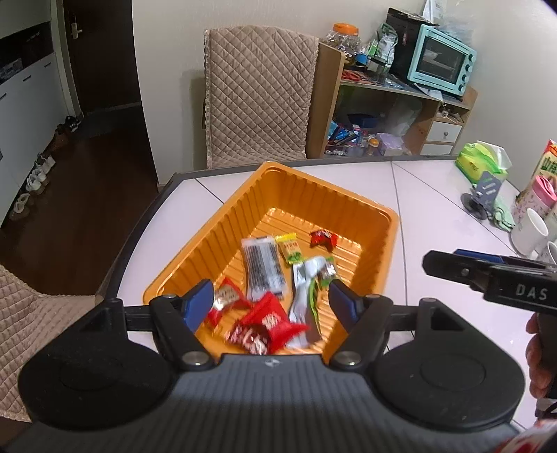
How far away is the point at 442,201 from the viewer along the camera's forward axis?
1.586 feet

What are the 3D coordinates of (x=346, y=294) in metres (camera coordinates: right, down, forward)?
(0.034, 0.034, 0.112)

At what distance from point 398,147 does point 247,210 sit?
3.323 ft

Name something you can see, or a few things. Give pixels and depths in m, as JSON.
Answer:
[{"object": "quilted chair", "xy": [258, 98], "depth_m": 0.937}, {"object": "orange ribbed tray", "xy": [379, 223], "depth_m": 0.349}, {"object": "teal oven", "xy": [442, 59], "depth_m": 0.890}, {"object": "green tissue pack", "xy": [482, 162], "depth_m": 0.509}, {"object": "phone stand", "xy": [482, 199], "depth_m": 0.437}, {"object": "wooden shelf", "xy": [400, 115], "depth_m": 1.159}]

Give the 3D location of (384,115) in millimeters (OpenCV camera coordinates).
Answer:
(631, -589, 1279)

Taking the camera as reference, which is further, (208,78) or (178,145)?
(178,145)

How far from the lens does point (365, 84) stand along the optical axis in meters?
0.82

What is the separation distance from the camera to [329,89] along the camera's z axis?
0.85 m

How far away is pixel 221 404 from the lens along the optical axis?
44 millimetres

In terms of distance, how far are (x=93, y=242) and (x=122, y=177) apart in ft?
1.80

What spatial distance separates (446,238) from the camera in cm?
41.0

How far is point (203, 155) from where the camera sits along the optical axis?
4.450 feet

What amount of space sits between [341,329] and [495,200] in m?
0.52

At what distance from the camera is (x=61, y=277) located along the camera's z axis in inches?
39.69

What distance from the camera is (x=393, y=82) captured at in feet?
3.04

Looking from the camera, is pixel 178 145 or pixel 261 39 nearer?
pixel 261 39

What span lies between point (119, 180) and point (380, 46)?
5.698ft

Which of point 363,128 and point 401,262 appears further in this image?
point 363,128
